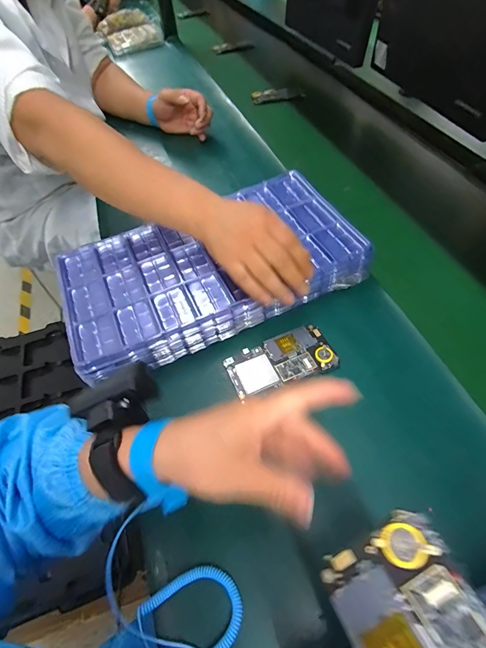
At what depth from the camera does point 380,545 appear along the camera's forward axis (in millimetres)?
188

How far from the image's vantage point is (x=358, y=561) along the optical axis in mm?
189

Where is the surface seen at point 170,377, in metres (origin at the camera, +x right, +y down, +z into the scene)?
(-0.088, 0.065, 0.418)

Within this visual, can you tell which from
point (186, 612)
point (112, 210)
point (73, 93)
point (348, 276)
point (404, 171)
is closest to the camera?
point (186, 612)

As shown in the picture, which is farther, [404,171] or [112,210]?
[404,171]

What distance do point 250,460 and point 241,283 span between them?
217mm

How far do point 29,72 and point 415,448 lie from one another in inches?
25.74

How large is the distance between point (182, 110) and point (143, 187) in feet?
1.38

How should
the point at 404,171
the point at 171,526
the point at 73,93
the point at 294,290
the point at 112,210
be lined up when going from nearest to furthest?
1. the point at 171,526
2. the point at 294,290
3. the point at 112,210
4. the point at 73,93
5. the point at 404,171

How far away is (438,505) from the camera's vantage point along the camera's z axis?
32.8 cm

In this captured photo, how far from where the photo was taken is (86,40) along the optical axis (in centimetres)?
78.9

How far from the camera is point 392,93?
0.83 meters

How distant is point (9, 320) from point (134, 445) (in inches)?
58.14

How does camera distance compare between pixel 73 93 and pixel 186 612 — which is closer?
pixel 186 612

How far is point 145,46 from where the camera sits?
1.16 meters

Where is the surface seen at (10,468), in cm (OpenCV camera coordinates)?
(-17.9, 11.1, 26.3)

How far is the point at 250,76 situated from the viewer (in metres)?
1.05

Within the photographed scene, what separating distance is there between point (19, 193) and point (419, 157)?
89.2 centimetres

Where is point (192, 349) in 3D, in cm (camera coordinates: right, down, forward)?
(-6.3, 3.1, 42.8)

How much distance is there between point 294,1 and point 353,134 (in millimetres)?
406

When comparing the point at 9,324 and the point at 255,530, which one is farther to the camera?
the point at 9,324

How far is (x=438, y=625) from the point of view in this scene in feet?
0.53

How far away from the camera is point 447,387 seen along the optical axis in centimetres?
37.5
